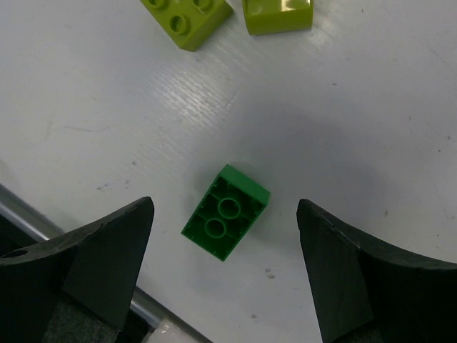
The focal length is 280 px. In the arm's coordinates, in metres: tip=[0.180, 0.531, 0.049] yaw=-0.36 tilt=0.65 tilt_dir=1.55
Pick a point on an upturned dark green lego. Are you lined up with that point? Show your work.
Upturned dark green lego: at (226, 211)
Going straight down, the gripper lands at: (225, 203)
Gap right in the image ≈ 0.001 m
Gap up in the image ≈ -0.005 m
Image right, in the arm's axes = (cos(yaw), sin(yaw)) = (cos(-0.36), sin(-0.36)) = (0.936, -0.352)
Image up, in the arm's axes = (-sin(yaw), cos(yaw)) = (0.352, 0.936)
Move = gap right × image right + gap up × image up = 0.001 × (0.936, -0.352) + (-0.005) × (0.352, 0.936) = (-0.001, -0.005) m
Goal = tip + move = (0.180, 0.531) + (-0.001, -0.005) = (0.179, 0.526) m
Distance to move = √((-0.001)² + (-0.005)²) = 0.005 m
Lined up (within 0.02 m)? 0.005 < 0.02, so yes
